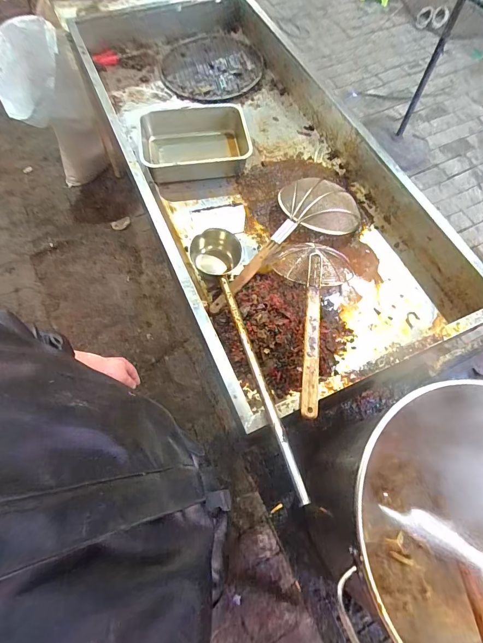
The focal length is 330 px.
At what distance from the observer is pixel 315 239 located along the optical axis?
1.104m

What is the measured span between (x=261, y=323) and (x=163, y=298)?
0.949 metres

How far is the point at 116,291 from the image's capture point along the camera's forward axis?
1739 millimetres

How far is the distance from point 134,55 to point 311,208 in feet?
4.216

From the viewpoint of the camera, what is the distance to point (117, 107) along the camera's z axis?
1399 millimetres

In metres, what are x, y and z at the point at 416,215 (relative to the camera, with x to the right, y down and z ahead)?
(0.554, -0.336, 1.055)

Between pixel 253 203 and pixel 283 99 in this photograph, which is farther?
pixel 283 99

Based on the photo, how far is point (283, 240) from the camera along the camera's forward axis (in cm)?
104.5

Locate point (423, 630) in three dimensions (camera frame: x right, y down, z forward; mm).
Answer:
(397, 674, 727)

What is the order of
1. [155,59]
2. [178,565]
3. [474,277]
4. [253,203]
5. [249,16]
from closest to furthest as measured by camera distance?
[178,565] → [474,277] → [253,203] → [249,16] → [155,59]

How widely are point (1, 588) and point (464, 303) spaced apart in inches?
45.80

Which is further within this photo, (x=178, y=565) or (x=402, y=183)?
(x=402, y=183)

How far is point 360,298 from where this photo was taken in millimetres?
1015

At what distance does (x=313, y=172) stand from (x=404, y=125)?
145.4 cm

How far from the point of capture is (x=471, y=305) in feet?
3.255

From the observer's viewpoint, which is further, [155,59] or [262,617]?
[155,59]

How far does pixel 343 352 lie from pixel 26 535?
2.822ft

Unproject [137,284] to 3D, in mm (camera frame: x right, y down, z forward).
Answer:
(-546, -193, 1750)

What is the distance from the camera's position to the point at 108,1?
1569mm

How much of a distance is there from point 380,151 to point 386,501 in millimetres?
1024

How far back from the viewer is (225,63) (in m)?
1.369

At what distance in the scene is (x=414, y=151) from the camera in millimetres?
2191

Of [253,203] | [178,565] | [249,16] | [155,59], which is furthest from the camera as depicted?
[155,59]
